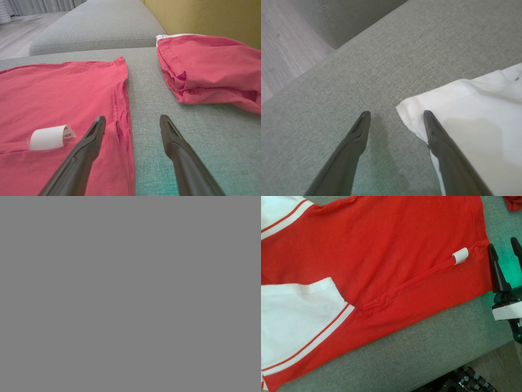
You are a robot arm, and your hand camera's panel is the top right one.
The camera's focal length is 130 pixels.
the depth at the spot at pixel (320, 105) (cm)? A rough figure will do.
12
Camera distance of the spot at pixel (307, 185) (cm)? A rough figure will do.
10
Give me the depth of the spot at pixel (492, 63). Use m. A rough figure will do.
0.12
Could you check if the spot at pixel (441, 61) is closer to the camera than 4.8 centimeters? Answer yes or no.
no
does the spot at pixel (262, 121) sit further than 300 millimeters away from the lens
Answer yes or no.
no
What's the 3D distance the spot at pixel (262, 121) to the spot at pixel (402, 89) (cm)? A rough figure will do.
14
